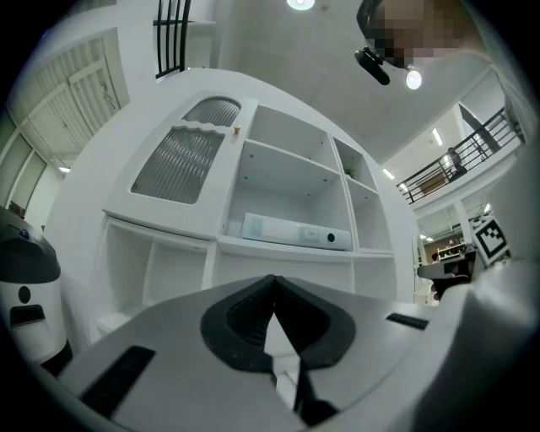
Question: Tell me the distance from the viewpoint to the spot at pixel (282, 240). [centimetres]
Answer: about 28.5 cm

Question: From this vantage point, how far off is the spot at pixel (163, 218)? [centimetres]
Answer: about 20.6 cm

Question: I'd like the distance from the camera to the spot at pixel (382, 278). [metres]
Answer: about 0.438 m

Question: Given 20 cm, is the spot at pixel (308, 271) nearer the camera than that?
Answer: no

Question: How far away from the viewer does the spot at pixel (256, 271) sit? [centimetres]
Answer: about 45.5 cm

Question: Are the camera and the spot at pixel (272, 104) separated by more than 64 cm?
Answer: yes

